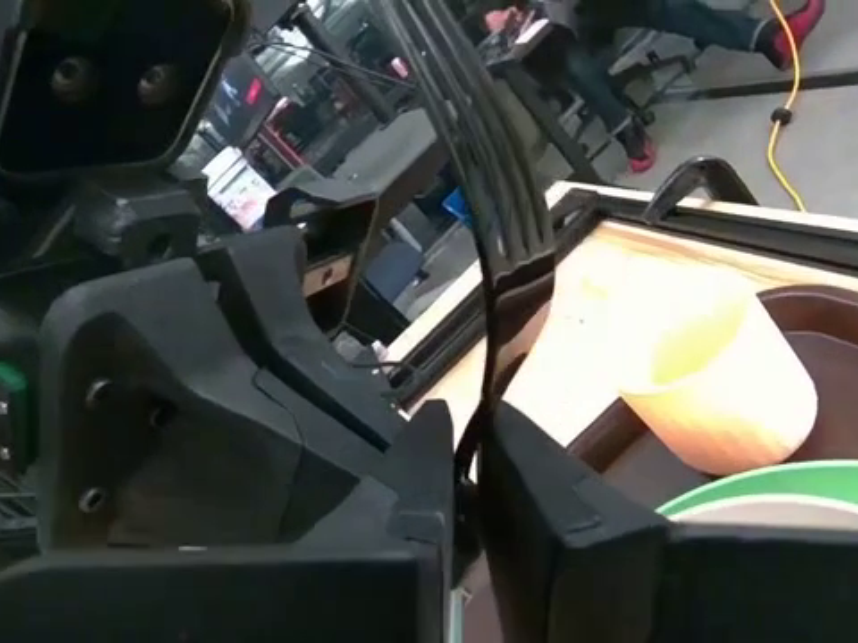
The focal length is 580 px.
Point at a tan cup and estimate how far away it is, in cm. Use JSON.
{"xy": [712, 377], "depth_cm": 27.5}
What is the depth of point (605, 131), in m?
2.99
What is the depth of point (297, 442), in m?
0.10
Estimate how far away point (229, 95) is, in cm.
100.1
